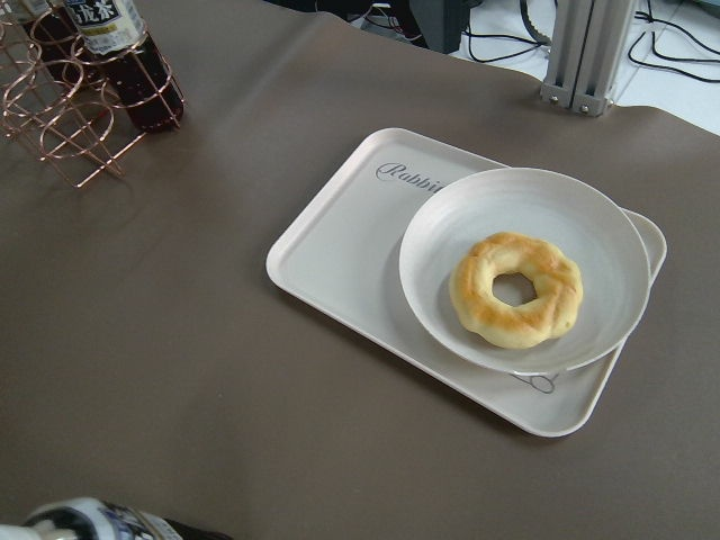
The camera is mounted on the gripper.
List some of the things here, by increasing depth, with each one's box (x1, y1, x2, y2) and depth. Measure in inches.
bagel: [449, 232, 583, 349]; 16.2 in
white plate: [399, 168, 650, 375]; 17.9 in
white tray: [267, 128, 666, 436]; 19.4 in
dark sauce bottle: [64, 0, 183, 133]; 21.0 in
dark sauce bottle: [8, 0, 79, 81]; 24.5 in
copper wire basket: [0, 8, 184, 188]; 28.1 in

